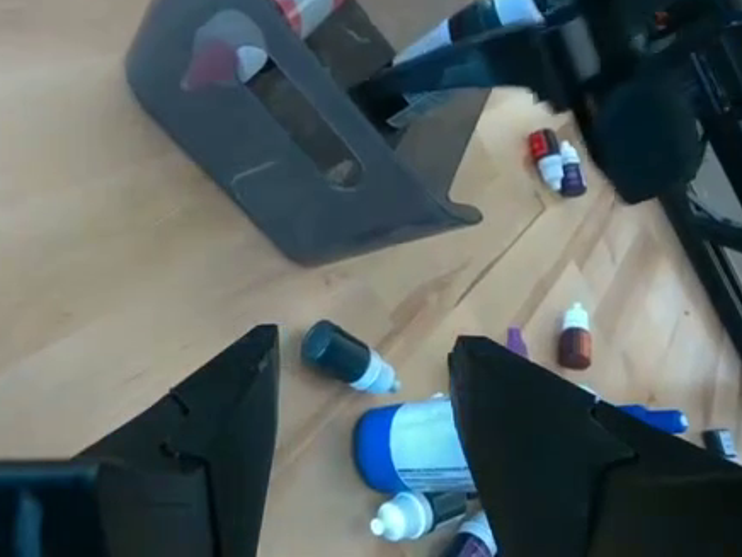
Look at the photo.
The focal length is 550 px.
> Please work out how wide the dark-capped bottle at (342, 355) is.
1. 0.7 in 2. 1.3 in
1
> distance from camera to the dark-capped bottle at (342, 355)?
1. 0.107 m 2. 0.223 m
2
